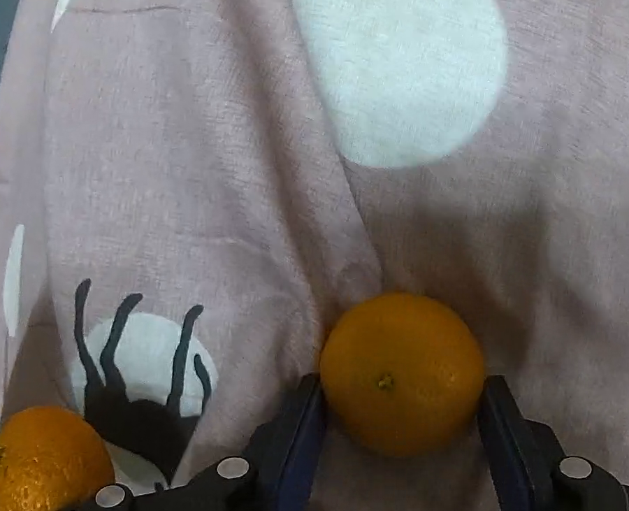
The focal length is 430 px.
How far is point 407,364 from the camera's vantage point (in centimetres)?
9.7

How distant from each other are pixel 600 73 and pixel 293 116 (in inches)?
3.66

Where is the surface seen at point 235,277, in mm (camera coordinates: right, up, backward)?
(-25, -7, -137)

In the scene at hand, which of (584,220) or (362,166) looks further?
(362,166)

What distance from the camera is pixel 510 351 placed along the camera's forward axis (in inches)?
4.37

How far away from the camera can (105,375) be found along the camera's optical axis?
0.145 m

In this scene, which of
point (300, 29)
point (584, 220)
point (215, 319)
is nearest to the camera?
point (584, 220)

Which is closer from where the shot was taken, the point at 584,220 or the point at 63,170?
the point at 584,220

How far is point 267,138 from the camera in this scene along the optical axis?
12.6cm

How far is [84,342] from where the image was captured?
0.148 metres

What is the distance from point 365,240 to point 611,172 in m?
0.074

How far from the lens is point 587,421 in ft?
0.326

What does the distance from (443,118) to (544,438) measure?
87 millimetres

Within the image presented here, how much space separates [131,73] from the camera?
0.140 m

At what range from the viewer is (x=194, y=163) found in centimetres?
13.5

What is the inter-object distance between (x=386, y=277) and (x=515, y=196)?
1.71 inches

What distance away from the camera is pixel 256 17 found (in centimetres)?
12.6

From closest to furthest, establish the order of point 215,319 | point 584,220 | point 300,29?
point 584,220 < point 300,29 < point 215,319

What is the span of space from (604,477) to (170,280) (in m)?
0.137

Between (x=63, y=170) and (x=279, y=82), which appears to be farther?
(x=63, y=170)

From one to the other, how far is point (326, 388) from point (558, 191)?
82 mm

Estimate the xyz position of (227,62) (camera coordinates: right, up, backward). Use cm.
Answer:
(-3.1, 6.2, -12.9)

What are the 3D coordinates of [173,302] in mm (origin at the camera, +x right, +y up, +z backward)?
(-49, -15, -143)
